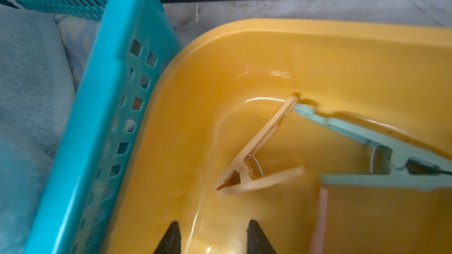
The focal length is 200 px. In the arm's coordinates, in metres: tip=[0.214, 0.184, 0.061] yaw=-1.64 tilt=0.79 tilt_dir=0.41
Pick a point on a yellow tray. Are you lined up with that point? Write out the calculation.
Yellow tray: pixel (333, 49)
Spot straight below the gripper: (241, 213)
Gap right in the image ≈ 0.055 m
Gap up in the image ≈ 0.072 m
Image right, in the arm's axes = (cos(yaw), sin(yaw)) = (cos(-1.64), sin(-1.64)) = (-0.069, -0.998)
Image up, in the arm's axes = (-sin(yaw), cos(yaw)) = (0.998, -0.069)
Move = gap right · image right + gap up · image up = 0.055 · (-0.069, -0.998) + 0.072 · (0.998, -0.069) = (0.068, -0.060) m
Goal = tip + move = (0.214, 0.184) + (0.068, -0.060) = (0.282, 0.124) m
Distance to move = √(0.068² + (-0.060)²) = 0.091 m
Lined up (within 0.02 m)? 0.091 ≥ 0.02, so no
